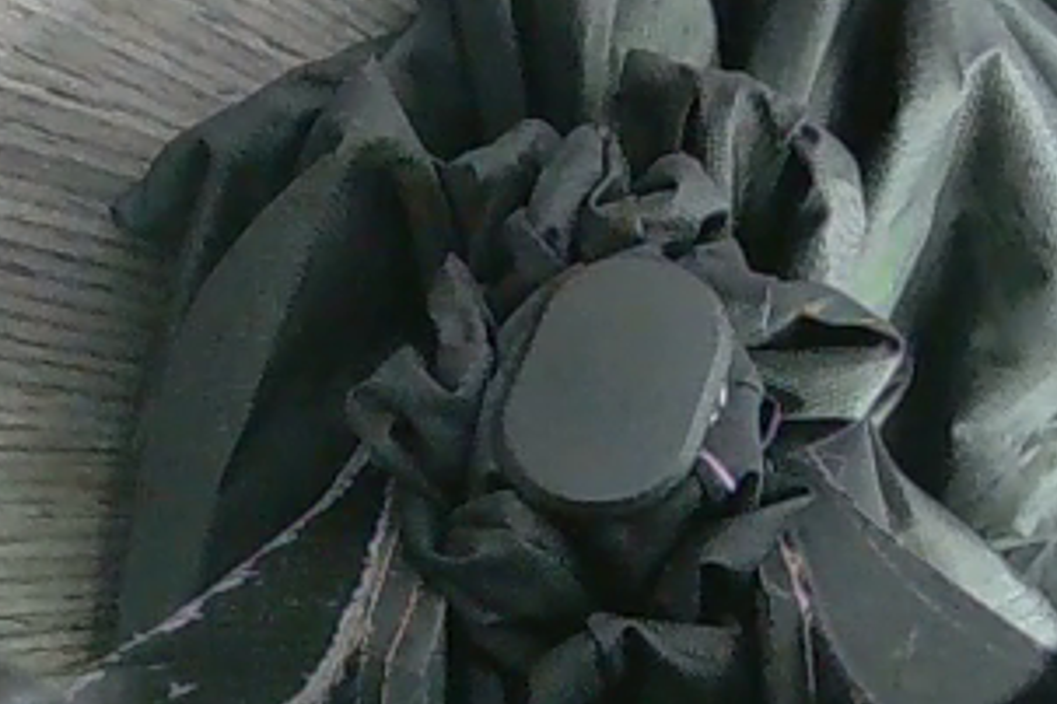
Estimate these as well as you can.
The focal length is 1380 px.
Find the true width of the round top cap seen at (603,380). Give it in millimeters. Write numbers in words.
sixteen millimetres

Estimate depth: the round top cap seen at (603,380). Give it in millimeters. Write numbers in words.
one hundred five millimetres

